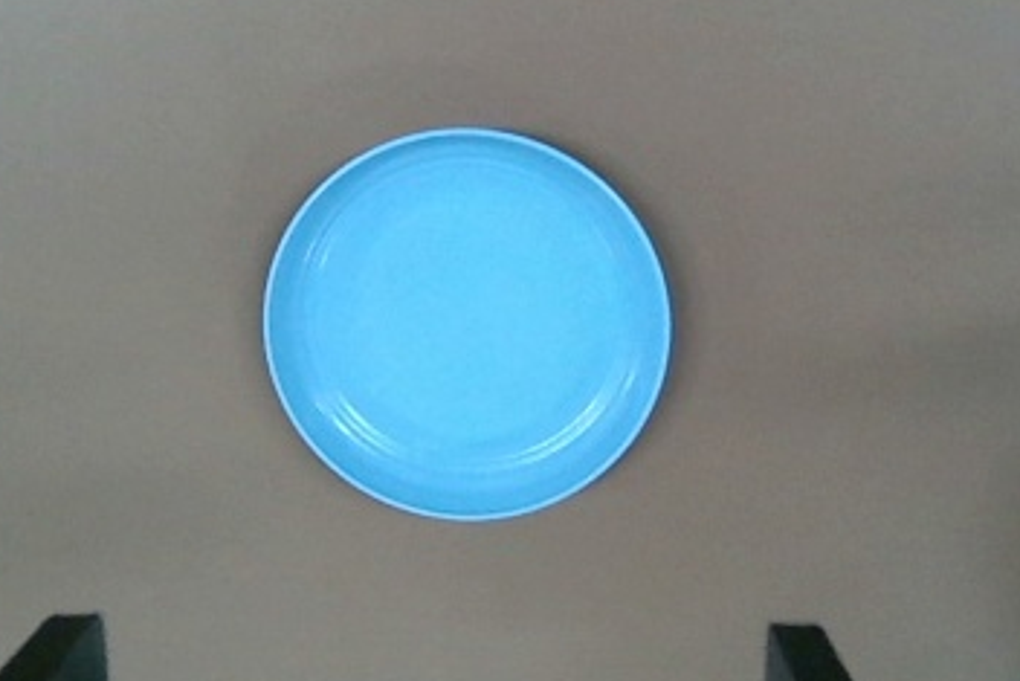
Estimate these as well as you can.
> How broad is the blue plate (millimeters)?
approx. 200 mm
